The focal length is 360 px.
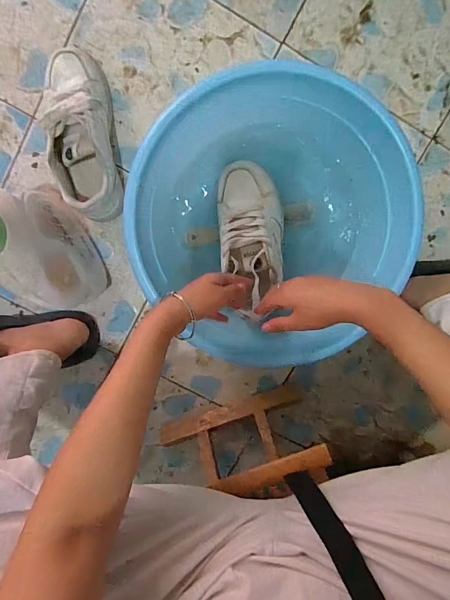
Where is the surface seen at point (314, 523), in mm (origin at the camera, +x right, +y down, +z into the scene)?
(95, 237, 382)

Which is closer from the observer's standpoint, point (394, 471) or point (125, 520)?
point (125, 520)

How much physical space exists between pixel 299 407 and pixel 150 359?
1.457ft

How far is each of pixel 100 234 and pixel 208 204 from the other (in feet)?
0.638

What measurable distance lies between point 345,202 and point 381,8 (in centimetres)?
32.0

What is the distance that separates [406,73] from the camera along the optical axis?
605 millimetres

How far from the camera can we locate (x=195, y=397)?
2.262ft

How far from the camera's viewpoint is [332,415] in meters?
0.700

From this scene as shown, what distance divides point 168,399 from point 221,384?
10.3cm

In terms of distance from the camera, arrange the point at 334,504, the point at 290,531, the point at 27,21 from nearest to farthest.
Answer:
the point at 290,531
the point at 334,504
the point at 27,21

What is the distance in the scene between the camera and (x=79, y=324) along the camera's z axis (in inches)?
23.49

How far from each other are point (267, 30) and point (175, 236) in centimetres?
36.3

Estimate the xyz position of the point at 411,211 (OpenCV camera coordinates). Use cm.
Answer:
(25.9, -12.3, 50.1)

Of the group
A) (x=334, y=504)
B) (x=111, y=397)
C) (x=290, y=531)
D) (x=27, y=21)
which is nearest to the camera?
(x=111, y=397)

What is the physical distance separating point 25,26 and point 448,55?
0.689 m

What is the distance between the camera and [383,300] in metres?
0.357

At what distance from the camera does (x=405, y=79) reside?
1.994 ft

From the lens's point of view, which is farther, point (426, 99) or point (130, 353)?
point (426, 99)

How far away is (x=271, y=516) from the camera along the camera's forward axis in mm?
406

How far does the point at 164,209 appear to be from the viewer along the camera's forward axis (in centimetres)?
56.3

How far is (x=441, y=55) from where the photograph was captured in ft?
1.972

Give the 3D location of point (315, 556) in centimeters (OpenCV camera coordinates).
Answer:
(8.6, 24.6, 34.6)

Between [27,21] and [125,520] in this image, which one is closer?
[125,520]
